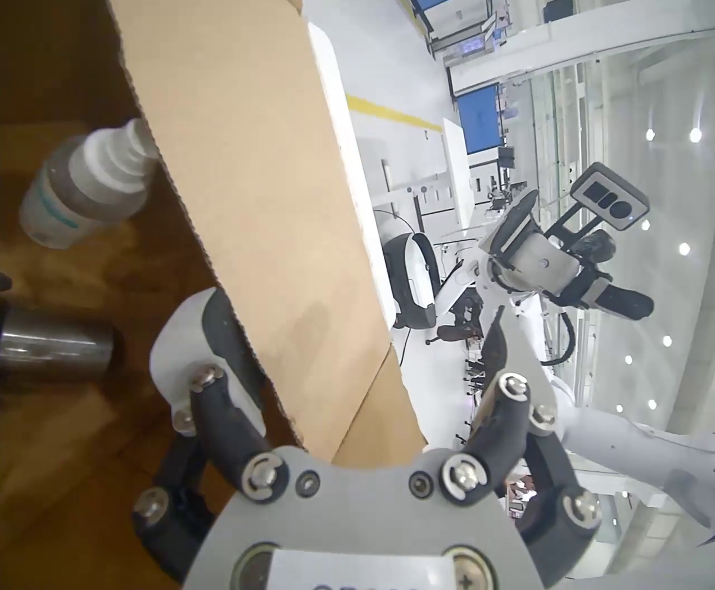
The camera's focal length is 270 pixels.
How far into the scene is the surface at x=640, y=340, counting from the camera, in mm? 4670 mm
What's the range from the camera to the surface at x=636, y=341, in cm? 474 cm
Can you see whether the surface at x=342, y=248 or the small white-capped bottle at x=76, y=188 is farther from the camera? the surface at x=342, y=248
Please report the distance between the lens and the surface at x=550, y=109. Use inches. 219 in
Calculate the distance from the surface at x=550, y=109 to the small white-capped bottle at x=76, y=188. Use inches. 321 in
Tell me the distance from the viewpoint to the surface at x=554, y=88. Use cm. 535 cm
